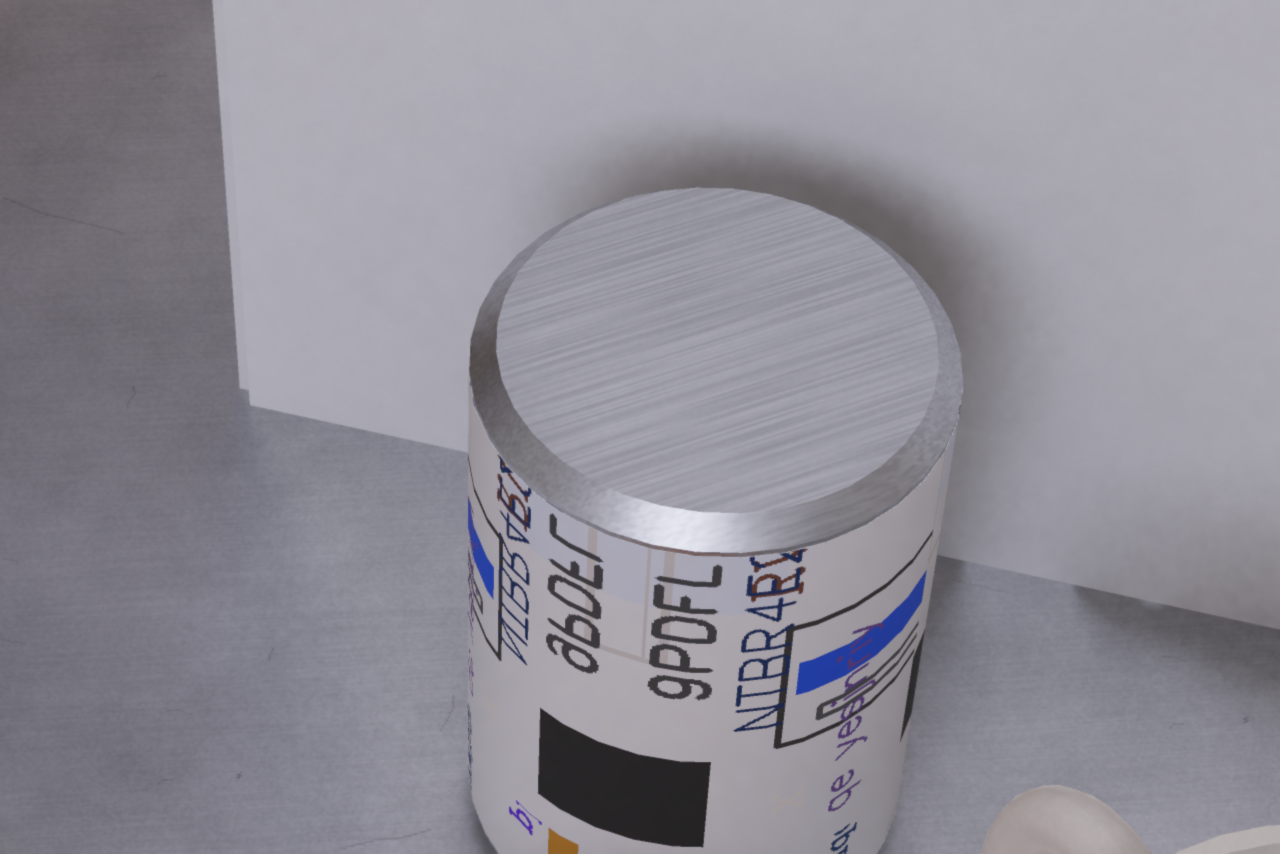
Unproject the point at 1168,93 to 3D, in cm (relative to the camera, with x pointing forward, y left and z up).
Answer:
(54.8, -8.2, 5.2)

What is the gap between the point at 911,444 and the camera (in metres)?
0.514

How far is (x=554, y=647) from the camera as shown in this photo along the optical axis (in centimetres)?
53.3

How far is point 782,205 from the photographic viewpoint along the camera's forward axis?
54.5 cm

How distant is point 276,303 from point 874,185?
0.121 meters

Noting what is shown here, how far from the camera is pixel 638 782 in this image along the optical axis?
1.795 ft

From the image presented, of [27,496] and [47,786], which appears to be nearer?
[47,786]

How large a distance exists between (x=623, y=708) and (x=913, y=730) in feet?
0.315

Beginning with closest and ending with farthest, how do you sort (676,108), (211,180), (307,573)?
(676,108)
(307,573)
(211,180)

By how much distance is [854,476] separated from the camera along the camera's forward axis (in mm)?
508

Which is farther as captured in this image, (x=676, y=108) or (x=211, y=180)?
(x=211, y=180)

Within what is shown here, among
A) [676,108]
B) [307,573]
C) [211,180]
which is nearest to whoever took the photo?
[676,108]

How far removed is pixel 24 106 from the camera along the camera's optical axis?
0.711m

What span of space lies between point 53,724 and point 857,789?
0.144 m

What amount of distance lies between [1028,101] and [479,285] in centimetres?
11.3

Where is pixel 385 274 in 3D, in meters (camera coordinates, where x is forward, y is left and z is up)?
(0.624, 0.045, 0.027)

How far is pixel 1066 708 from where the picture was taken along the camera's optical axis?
0.620 m

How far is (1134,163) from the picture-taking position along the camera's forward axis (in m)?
0.561

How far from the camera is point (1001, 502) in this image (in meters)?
0.628

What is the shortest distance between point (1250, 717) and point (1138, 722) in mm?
20

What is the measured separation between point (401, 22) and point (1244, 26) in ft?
0.452

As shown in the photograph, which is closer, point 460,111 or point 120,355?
point 460,111

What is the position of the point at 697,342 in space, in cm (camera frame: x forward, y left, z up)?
(52.5, -0.9, 1.3)
